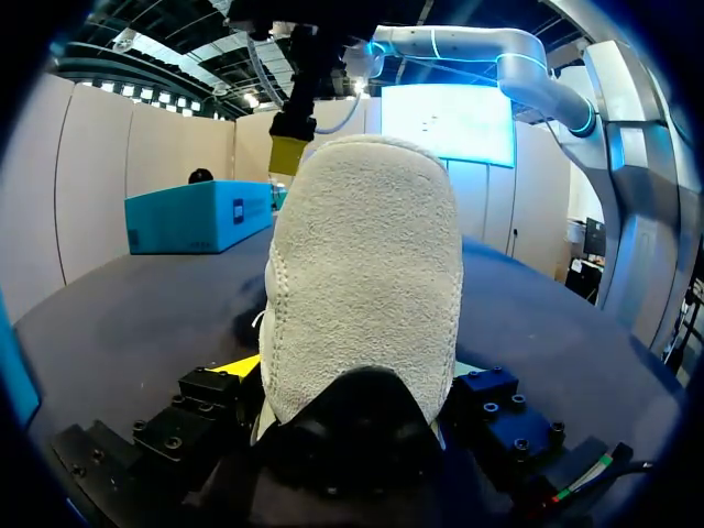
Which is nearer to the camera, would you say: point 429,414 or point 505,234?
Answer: point 429,414
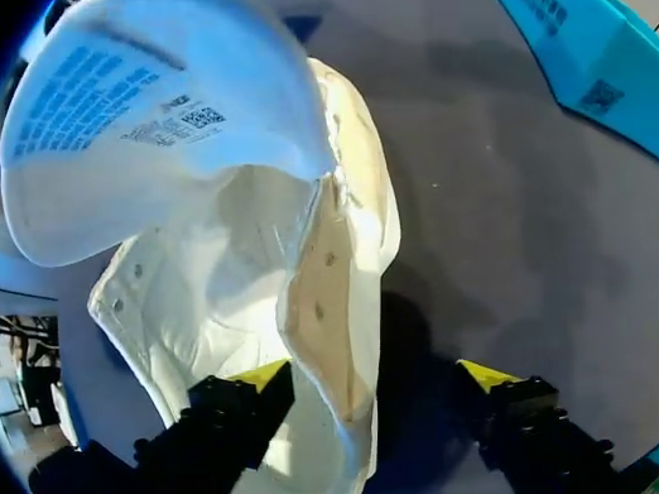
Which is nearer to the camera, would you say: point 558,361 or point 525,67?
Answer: point 558,361
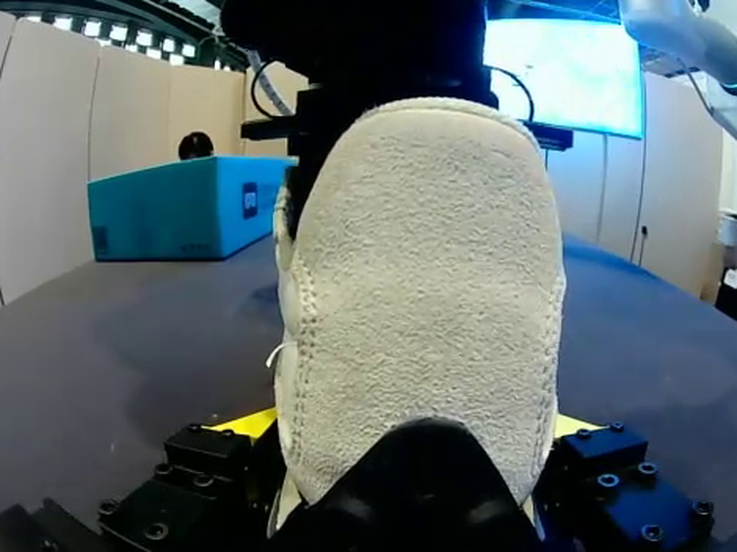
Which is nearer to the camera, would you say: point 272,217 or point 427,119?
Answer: point 427,119
